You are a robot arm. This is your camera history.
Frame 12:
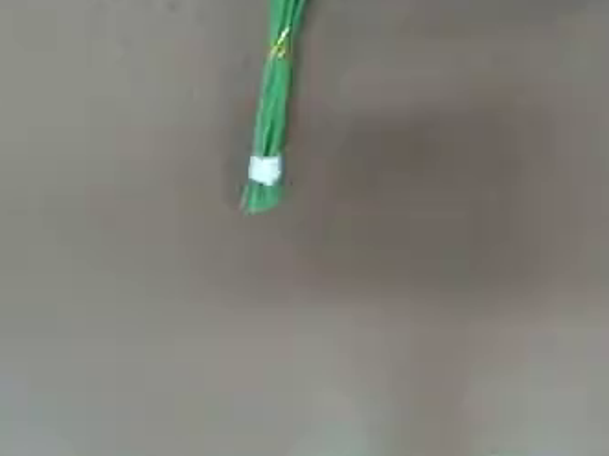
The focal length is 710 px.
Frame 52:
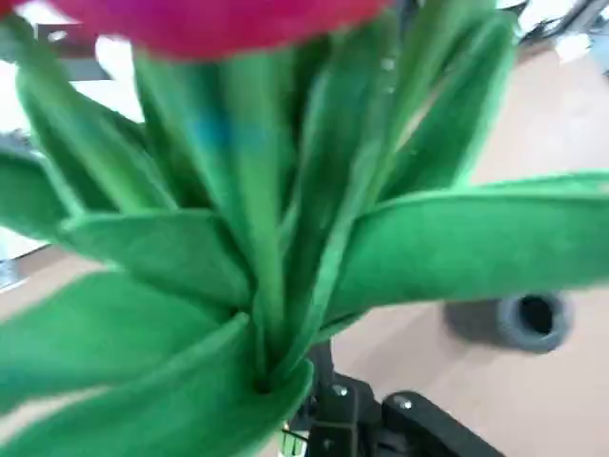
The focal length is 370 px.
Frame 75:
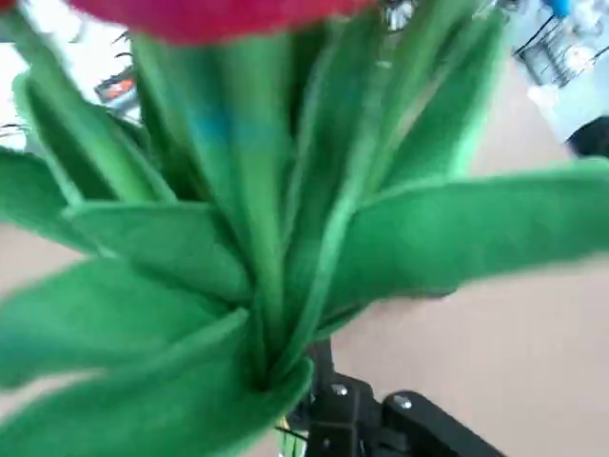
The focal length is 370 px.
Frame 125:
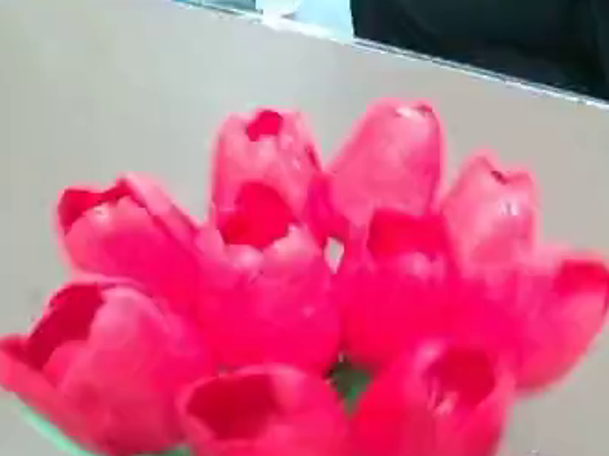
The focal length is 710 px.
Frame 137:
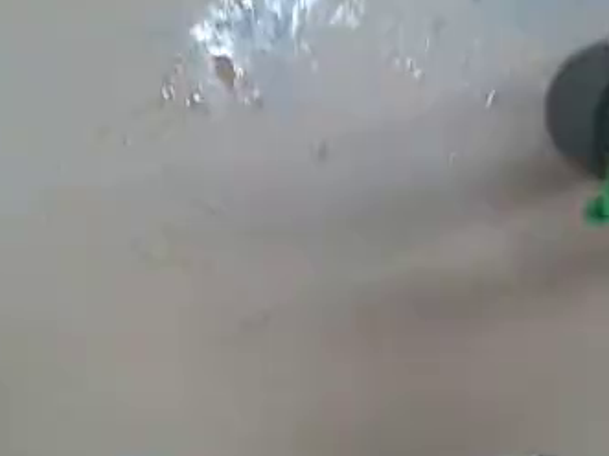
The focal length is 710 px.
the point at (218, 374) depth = 59.9cm.
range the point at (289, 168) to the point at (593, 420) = 31.8cm.
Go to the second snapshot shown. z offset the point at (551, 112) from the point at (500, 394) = 10.5cm.
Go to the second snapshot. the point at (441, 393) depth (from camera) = 59.3cm.
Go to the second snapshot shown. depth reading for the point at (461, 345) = 60.9cm.
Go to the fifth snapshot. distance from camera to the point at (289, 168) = 55.1cm.
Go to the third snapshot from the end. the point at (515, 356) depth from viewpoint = 67.6cm.
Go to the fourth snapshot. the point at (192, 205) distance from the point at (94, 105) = 12.3cm.
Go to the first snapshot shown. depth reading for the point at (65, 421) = 58.8cm.
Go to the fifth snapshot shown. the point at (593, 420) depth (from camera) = 55.3cm.
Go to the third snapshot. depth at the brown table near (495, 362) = 66.9cm.
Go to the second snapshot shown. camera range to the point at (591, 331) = 61.1cm.
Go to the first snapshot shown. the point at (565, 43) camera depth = 39.3cm.
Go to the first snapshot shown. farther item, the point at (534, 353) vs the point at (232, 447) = The point at (232, 447).
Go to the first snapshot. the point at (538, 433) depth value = 54.3cm.
